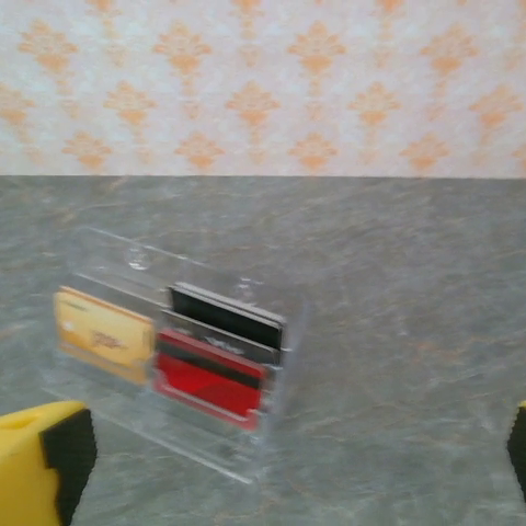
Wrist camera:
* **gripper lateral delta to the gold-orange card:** left: 150 millimetres
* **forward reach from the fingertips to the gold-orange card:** 200 millimetres
